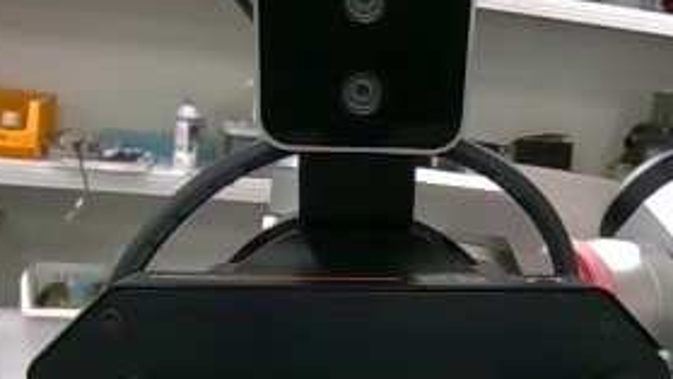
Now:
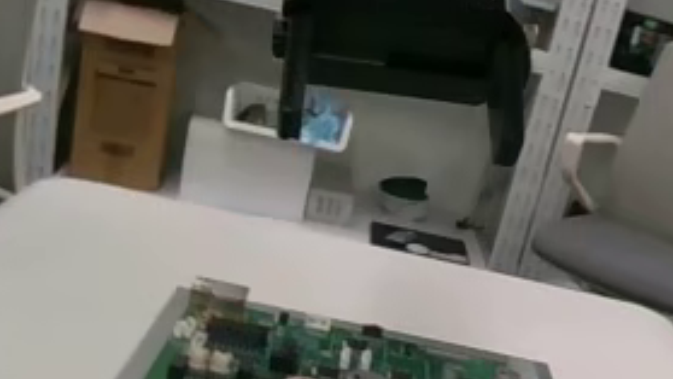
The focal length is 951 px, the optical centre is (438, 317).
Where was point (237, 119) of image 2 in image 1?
[37, 304]
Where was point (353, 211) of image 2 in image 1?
hidden
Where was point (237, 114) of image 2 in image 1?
[36, 299]
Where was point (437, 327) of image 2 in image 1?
out of view
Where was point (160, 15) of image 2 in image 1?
out of view
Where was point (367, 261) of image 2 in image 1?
out of view
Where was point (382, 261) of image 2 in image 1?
out of view
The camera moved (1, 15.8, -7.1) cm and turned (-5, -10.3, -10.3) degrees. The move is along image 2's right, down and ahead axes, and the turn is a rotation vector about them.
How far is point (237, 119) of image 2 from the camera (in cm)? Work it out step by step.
In image 1: (37, 304)
Lens distortion: small
Without the rotation = (37, 304) rotated by (5, 10.3, 10.3) degrees = (238, 171)
Parallax in y = 171 - 119 = 52 px
Pixels from centre = 171 - 317 = -146 px
Depth = (focal length · move down - pixels from centre · move ahead) / parallax = (951 · 15.8 - (-146) · (-7.1)) / 52 = (15025.8 - 1036.6) / 52 = 13989.2 / 52 = 269.0 cm
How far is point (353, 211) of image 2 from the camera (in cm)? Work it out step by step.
In image 1: hidden, so can't triangulate
Depth by eye ≈ 290.2 cm
